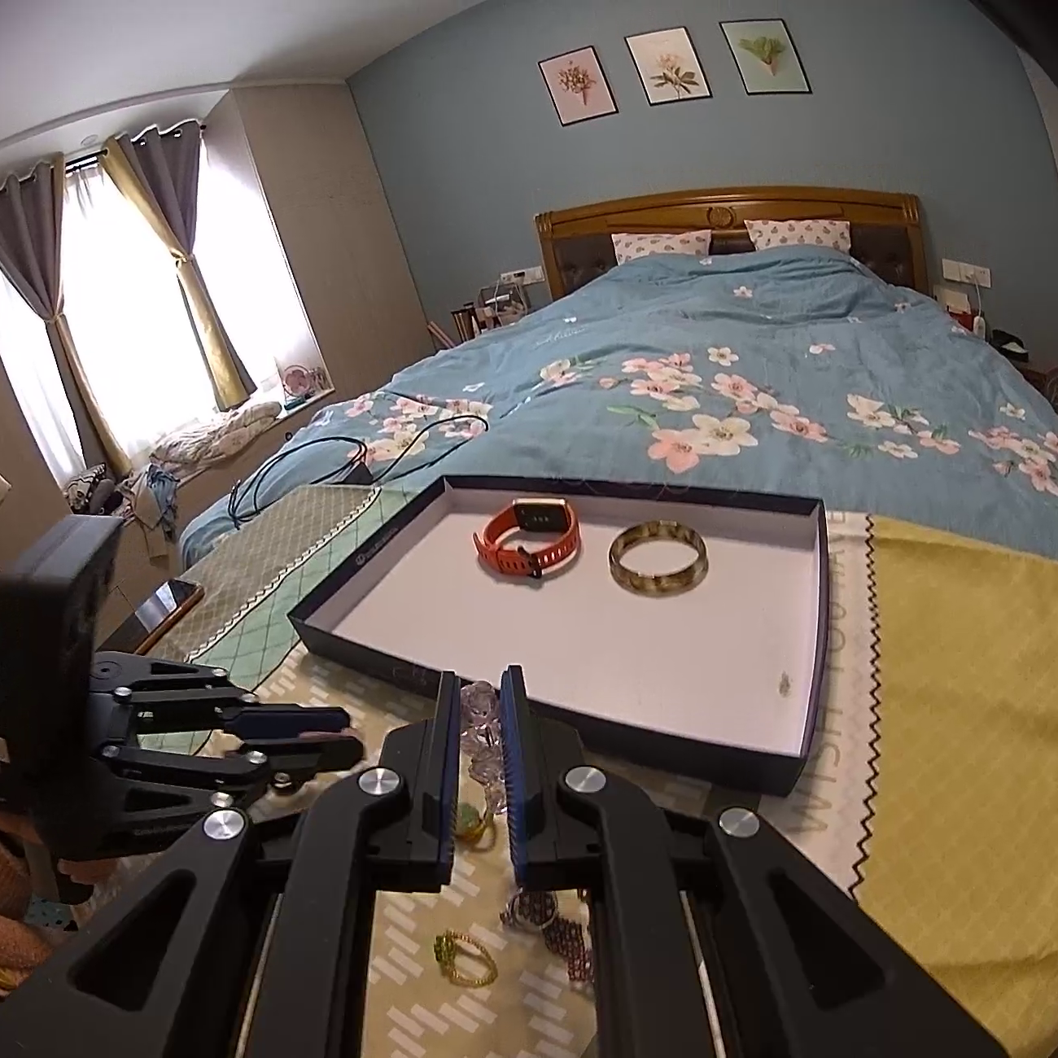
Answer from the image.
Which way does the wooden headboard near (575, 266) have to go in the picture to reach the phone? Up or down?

Down

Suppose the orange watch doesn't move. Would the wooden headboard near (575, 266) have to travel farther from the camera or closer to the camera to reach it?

Closer

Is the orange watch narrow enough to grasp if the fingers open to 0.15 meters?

Yes

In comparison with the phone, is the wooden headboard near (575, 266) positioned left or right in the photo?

Right

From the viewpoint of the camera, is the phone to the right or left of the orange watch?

Left

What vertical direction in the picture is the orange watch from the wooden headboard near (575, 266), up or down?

Down

